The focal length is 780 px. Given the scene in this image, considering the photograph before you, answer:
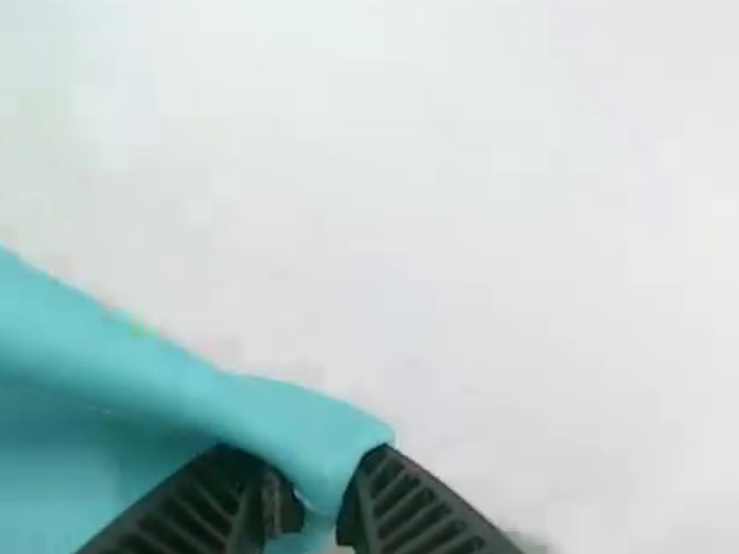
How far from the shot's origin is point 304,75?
0.506 meters

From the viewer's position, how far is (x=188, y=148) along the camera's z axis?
51.7 centimetres

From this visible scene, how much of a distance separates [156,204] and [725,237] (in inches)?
15.14

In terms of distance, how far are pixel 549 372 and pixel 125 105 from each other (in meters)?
0.336

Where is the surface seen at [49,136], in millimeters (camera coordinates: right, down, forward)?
(-207, -91, 512)

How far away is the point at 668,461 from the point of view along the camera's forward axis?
1.840 ft

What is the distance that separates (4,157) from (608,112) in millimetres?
395

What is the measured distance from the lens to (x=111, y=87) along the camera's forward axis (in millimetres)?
500

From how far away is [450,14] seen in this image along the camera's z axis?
0.505 meters

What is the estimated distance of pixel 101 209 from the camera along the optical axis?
53.2cm

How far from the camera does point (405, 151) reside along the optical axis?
20.48 inches

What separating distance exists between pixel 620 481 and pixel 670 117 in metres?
0.258

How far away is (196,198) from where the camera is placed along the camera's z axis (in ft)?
1.728

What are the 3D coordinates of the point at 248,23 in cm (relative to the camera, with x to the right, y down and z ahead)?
(-7.5, -15.7, 49.3)

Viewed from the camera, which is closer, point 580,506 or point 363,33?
point 363,33

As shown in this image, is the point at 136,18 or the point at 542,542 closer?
the point at 136,18

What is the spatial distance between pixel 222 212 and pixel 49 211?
0.385 ft

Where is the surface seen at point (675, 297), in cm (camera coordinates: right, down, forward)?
(21.1, 1.4, 54.0)

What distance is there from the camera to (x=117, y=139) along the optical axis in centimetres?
51.3

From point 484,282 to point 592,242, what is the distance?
0.254 feet
